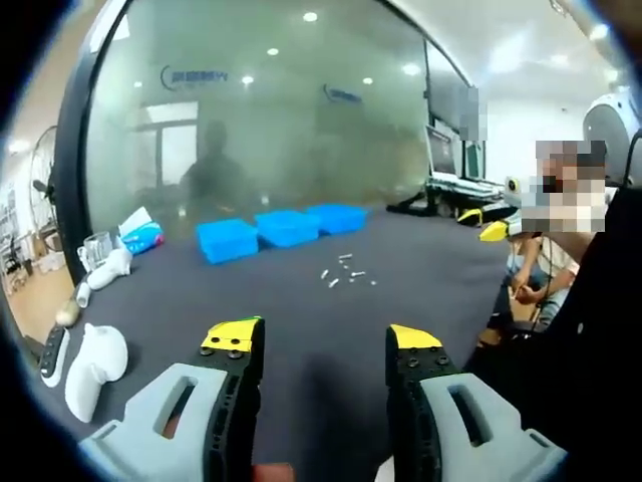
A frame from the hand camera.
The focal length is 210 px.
Report the depth value at the spot at [340, 352]. Reply in plain English. Roughly 18.9 cm.
Report the depth value at the spot at [398, 137]. Reply in plain English. Roughly 109.1 cm.
Report the depth value at the spot at [470, 240]. Reply in plain English. Roughly 51.0 cm.
